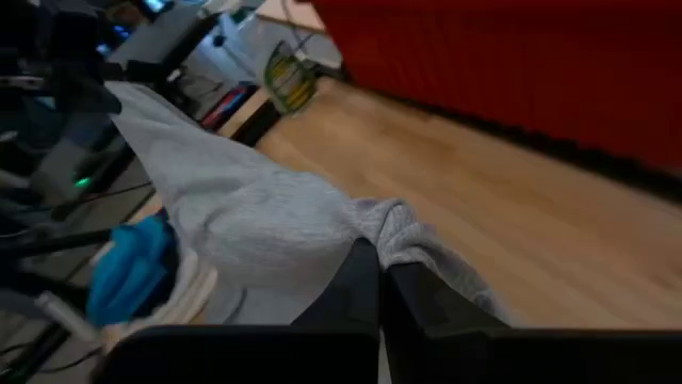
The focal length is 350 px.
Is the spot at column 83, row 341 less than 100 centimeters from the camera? yes
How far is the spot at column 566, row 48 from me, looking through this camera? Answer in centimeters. 31.2 centimeters
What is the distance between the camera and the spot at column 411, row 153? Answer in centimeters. 56.4 centimeters
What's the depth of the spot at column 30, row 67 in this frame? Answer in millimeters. 360 millimeters
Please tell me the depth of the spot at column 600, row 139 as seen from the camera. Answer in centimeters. 38.6 centimeters
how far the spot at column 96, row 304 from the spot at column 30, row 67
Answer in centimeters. 34.4 centimeters
